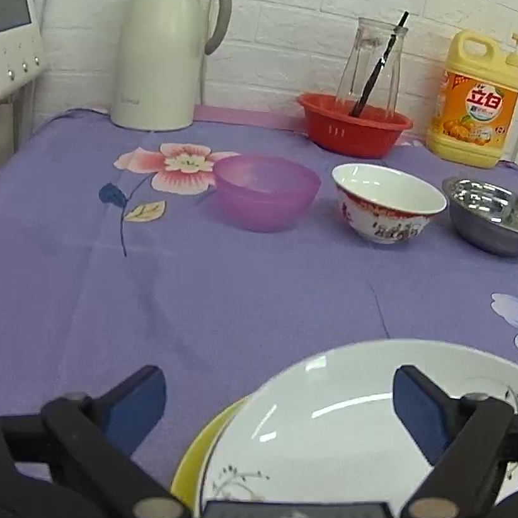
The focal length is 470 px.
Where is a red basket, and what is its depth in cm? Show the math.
Location: (365, 137)
Endpoints: (305, 116), (396, 140)
Size in pixels = sqrt((396 - 305)^2 + (140 - 116)^2) = 94 px
Physical size ≈ 13.9 cm
Distance = focal length * physical size / size in pixels = 470 * 13.9 / 94 = 69.5 cm
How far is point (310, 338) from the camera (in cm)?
30.2
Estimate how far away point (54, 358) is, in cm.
23.8
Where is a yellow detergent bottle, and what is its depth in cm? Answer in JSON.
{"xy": [481, 83], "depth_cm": 71.3}
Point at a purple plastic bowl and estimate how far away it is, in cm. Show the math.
Location: (282, 200)
Endpoints: (217, 190), (314, 197)
Size in pixels = sqrt((314 - 217)^2 + (197 - 190)^2) = 97 px
Physical size ≈ 8.5 cm
Distance = focal length * physical size / size in pixels = 470 * 8.5 / 97 = 41.2 cm
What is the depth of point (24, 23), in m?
0.547
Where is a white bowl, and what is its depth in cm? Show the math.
Location: (369, 208)
Endpoints: (337, 192), (431, 219)
Size in pixels = sqrt((431 - 337)^2 + (219 - 192)^2) = 98 px
Physical size ≈ 8.7 cm
Distance = focal length * physical size / size in pixels = 470 * 8.7 / 98 = 41.7 cm
